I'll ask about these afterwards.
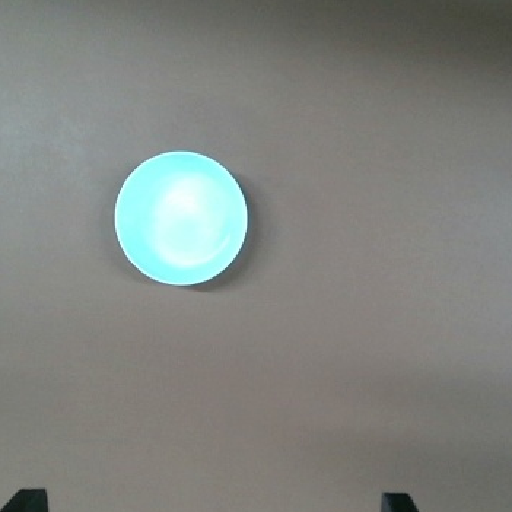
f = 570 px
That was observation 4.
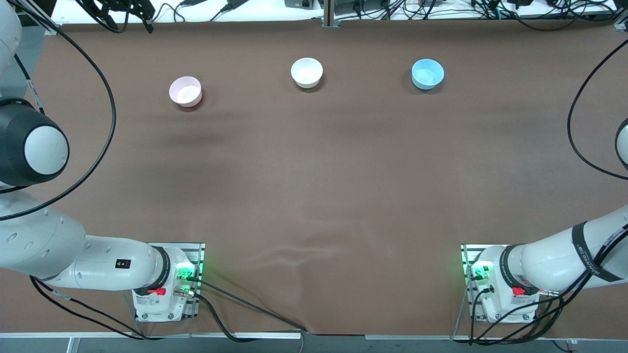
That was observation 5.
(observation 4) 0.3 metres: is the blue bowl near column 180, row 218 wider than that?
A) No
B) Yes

A

